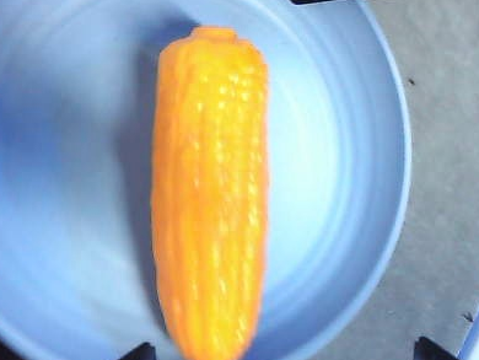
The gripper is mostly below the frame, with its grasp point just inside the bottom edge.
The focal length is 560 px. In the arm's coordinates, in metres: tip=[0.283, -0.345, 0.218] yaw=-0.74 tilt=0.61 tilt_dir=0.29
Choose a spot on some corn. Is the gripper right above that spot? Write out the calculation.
Corn: at (209, 193)
Where the gripper would land: (196, 334)
Error right in the image: about 0.002 m
Error up in the image: about 0.057 m
Image right, in the arm's axes = (cos(yaw), sin(yaw)) = (cos(-0.74), sin(-0.74)) = (0.738, -0.674)
Image up, in the arm's axes = (-sin(yaw), cos(yaw)) = (0.674, 0.738)
Move = error right * image right + error up * image up = 0.002 * (0.738, -0.674) + 0.057 * (0.674, 0.738) = (0.040, 0.041) m
Goal = tip + move = (0.283, -0.345) + (0.040, 0.041) = (0.323, -0.304) m
Distance to move = sqrt(0.040^2 + 0.041^2) = 0.057 m
Lined up (within 0.02 m)? 0.057 >= 0.02, so no
